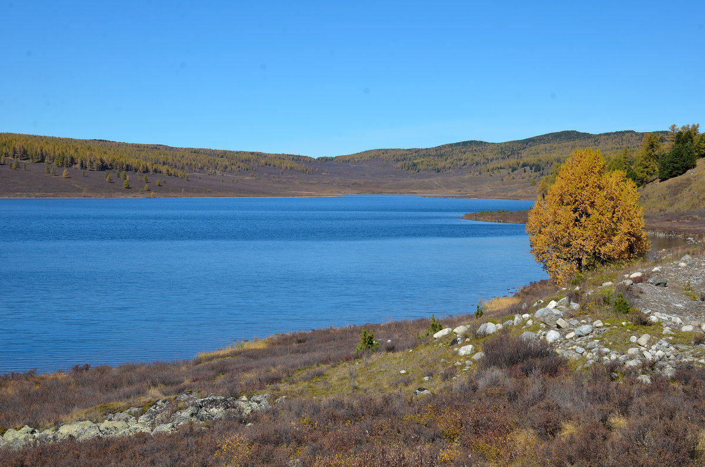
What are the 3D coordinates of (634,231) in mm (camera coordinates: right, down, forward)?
(13627, -85, 24031)

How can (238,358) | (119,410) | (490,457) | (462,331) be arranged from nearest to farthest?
(490,457), (119,410), (462,331), (238,358)

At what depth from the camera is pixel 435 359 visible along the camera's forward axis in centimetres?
1374

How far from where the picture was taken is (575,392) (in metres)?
9.10

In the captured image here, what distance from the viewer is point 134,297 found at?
3183 centimetres

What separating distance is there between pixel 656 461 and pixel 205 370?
1349 cm

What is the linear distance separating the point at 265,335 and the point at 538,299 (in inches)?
504

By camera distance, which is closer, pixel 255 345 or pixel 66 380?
pixel 66 380

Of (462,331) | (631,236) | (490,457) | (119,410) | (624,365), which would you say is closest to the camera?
(490,457)

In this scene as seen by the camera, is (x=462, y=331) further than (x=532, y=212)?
No

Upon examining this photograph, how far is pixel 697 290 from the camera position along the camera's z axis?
1589cm

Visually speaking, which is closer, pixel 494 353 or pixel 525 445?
pixel 525 445

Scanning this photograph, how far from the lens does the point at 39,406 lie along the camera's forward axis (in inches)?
525

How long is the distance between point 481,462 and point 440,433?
1.12 m

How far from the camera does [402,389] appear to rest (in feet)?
39.5

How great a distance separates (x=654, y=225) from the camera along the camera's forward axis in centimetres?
6875

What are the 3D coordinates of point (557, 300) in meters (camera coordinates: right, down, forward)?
(7.03, 2.30, 17.09)

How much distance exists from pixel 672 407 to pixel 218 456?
7270 mm

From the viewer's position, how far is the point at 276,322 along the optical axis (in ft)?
87.2

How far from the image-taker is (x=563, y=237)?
25.1 m

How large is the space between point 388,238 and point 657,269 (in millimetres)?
54156

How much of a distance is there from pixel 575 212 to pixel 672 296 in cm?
1021

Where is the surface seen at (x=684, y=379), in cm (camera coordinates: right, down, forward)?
(625, 274, 936)
